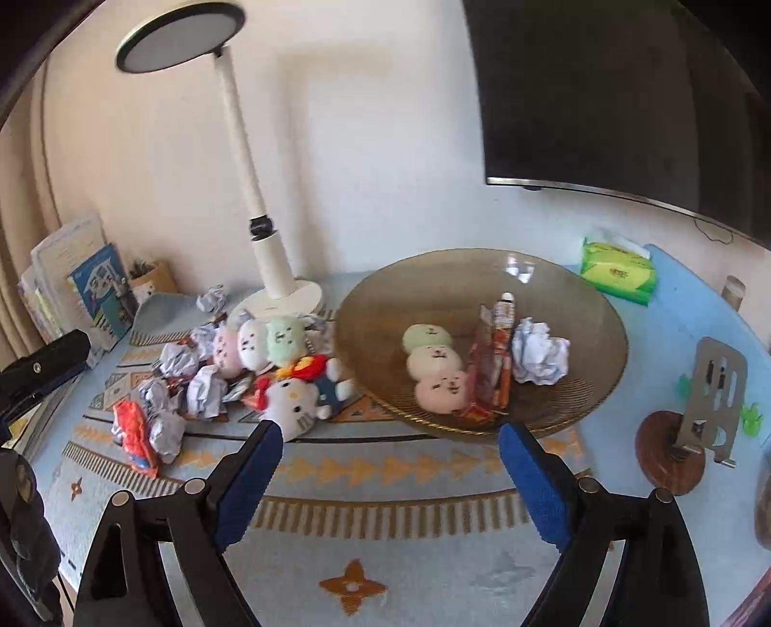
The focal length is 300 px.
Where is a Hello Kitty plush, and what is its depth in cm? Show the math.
Location: (292, 403)
Opposite edges: (273, 381), (308, 430)
Size in pixels = √((308 − 273)² + (430 − 381)²) = 60 px
True size ≈ 5.3 cm
Distance from the camera = focal length × true size / size in pixels = 300 × 5.3 / 60 = 26.5 cm
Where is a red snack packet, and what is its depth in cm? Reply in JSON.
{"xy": [480, 368], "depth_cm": 23.9}
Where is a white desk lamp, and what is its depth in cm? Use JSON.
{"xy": [270, 270], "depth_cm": 41.2}
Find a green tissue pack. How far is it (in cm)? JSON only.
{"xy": [619, 270], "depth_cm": 33.9}
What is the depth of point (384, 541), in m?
0.174
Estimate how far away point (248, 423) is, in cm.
27.3
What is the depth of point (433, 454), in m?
0.227
